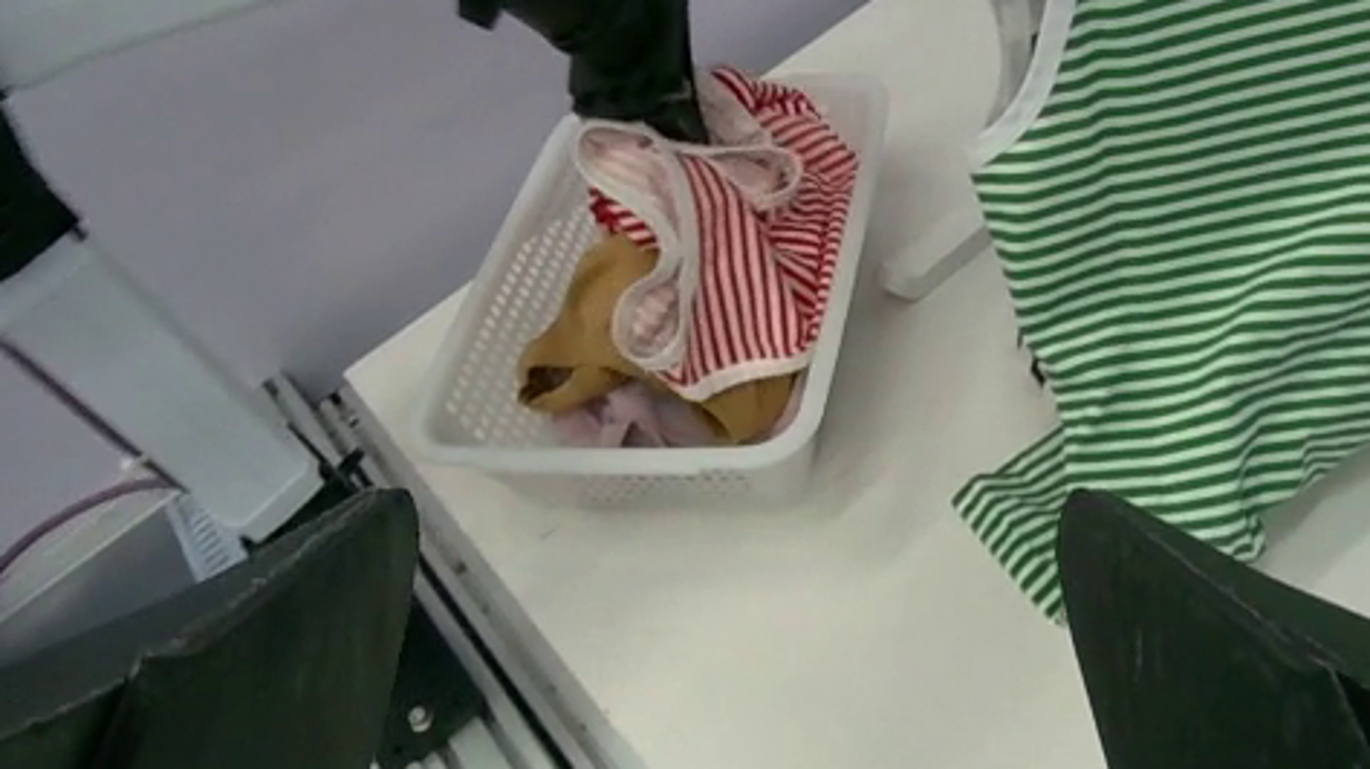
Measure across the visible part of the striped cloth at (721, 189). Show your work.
True size: about 19.7 cm
Edges: (700, 82), (760, 377)
Size in pixels = sqrt((760 - 700)^2 + (377 - 82)^2) = 301 px
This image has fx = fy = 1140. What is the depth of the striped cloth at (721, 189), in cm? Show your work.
Distance = focal length * true size / size in pixels = 1140 * 19.7 / 301 = 74.6 cm
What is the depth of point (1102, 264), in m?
0.557
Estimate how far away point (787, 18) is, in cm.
108.4
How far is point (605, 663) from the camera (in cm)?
66.6
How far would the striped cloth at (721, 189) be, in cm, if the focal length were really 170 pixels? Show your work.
Distance = focal length * true size / size in pixels = 170 * 19.7 / 301 = 11.1 cm
